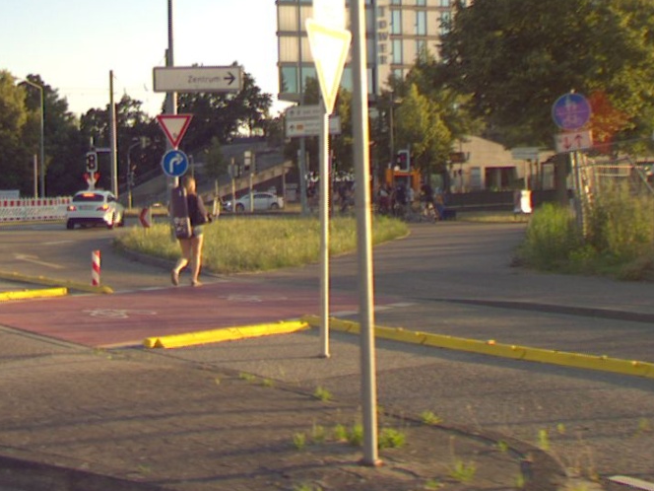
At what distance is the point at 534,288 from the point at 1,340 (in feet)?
25.3

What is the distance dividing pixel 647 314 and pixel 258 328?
4.37m

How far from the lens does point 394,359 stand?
8.67 m

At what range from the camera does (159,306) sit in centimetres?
1256

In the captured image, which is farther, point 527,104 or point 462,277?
point 527,104

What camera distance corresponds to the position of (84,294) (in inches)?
555

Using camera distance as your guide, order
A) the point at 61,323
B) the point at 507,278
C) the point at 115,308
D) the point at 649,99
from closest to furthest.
the point at 61,323, the point at 115,308, the point at 507,278, the point at 649,99

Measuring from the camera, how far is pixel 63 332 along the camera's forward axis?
391 inches

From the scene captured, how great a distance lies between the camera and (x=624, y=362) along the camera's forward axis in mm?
8319

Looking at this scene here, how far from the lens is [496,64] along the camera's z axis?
144ft

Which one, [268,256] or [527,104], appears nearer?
[268,256]

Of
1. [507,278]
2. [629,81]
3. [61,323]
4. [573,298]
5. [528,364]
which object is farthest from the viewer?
[629,81]

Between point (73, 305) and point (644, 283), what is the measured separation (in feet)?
24.9

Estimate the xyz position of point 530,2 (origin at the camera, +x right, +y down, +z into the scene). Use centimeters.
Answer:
(805, -974, 4307)

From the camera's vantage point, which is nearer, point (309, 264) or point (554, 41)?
point (309, 264)

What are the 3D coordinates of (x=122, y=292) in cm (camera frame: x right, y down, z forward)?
(-307, 71, 1465)

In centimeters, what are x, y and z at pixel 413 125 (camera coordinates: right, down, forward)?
(575, -826, 7273)

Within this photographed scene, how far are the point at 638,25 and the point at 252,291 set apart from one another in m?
32.6

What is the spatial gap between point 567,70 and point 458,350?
114 feet

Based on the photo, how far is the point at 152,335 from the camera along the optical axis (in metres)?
9.80

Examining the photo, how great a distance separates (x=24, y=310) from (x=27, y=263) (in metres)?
9.23

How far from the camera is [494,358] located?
349 inches

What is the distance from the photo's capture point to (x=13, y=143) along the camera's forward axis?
243 ft
